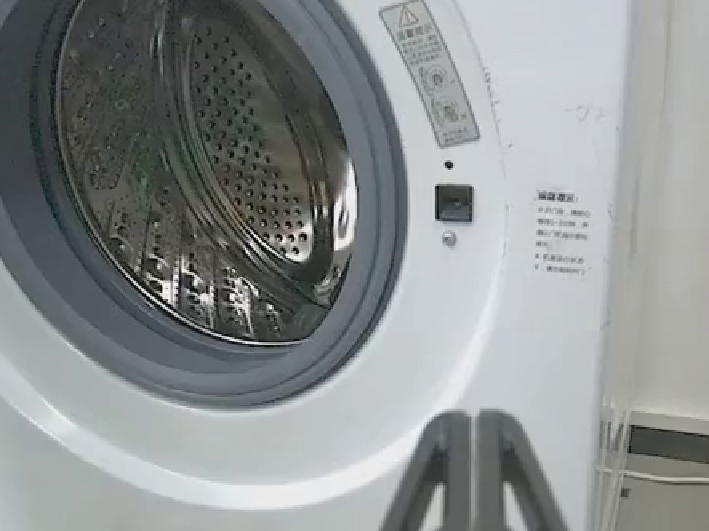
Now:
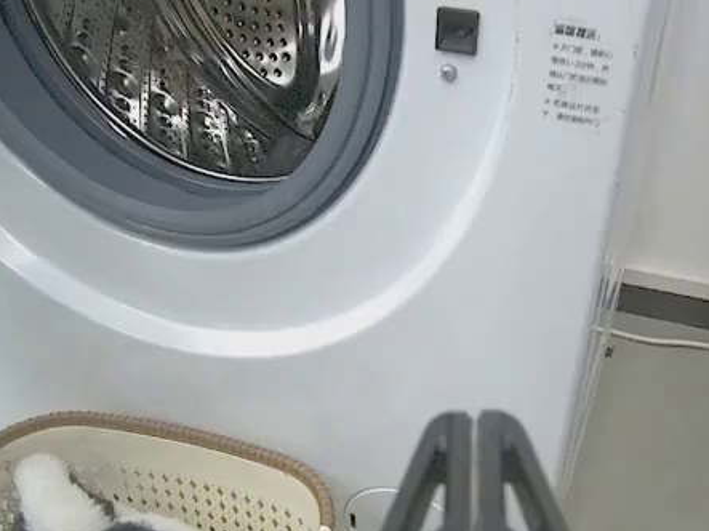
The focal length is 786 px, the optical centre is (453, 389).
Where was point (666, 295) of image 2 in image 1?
[675, 434]
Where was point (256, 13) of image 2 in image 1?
[276, 201]
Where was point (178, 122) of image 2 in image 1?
[205, 299]
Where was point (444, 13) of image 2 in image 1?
[441, 189]
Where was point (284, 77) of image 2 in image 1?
[301, 254]
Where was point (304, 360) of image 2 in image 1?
[327, 508]
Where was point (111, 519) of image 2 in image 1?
out of view
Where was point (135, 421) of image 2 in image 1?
out of view
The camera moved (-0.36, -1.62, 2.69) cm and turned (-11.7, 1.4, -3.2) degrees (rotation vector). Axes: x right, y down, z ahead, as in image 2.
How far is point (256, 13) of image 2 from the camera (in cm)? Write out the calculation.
Match in image 1: (276, 201)
Lens distortion: small
Without the rotation = (276, 201) rotated by (11.7, -1.4, 3.2) degrees = (258, 7)
Parallax in y = 7 - 13 = -6 px, too small to triangulate
Depth by eye ≈ 80.7 cm
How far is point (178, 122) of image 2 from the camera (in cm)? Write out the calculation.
Match in image 1: (205, 299)
Lens distortion: small
Without the rotation = (205, 299) rotated by (11.7, -1.4, 3.2) degrees = (182, 113)
Parallax in y = 113 - 122 = -9 px, too small to triangulate
Depth by eye ≈ 72.2 cm
